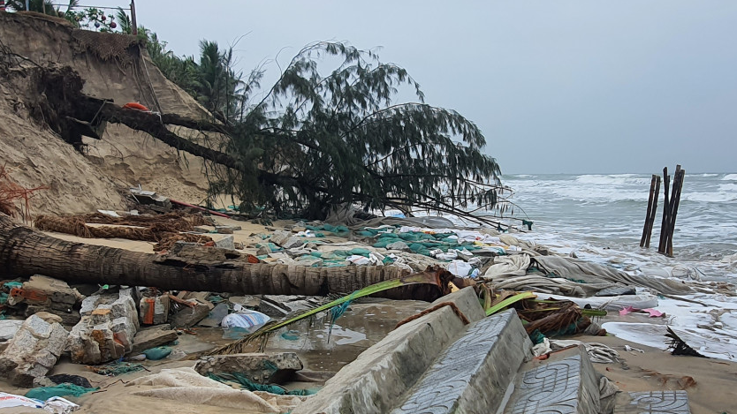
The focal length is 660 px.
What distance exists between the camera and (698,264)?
12.2 m

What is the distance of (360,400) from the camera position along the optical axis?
2456 mm

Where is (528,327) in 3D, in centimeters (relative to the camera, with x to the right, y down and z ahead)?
(145, 112, 586)

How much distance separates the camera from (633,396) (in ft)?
12.5

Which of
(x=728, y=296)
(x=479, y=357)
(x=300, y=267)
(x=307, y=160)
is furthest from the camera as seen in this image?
(x=307, y=160)

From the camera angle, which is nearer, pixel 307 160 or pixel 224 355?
pixel 224 355

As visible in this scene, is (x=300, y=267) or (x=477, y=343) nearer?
(x=477, y=343)

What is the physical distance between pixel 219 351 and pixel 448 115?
31.4ft

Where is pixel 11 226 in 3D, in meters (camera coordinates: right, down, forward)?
(-3.43, 0.22, 6.40)

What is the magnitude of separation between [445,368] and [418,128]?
1063 centimetres

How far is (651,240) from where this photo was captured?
1649 cm

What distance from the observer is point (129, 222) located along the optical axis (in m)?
9.53

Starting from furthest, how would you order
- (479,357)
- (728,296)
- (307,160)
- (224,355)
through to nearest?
1. (307,160)
2. (728,296)
3. (224,355)
4. (479,357)

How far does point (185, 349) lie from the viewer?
4855 millimetres

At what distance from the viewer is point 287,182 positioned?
13.7m

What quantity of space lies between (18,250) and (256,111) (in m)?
7.54

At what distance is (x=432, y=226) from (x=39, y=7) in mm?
12181

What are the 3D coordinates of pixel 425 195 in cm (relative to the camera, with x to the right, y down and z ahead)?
(120, -18, 1380)

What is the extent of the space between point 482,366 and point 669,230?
13.2 metres

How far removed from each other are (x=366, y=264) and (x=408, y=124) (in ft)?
23.1

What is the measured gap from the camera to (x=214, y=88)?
30.4m

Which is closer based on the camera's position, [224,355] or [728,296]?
[224,355]

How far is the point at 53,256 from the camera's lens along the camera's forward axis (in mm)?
6259
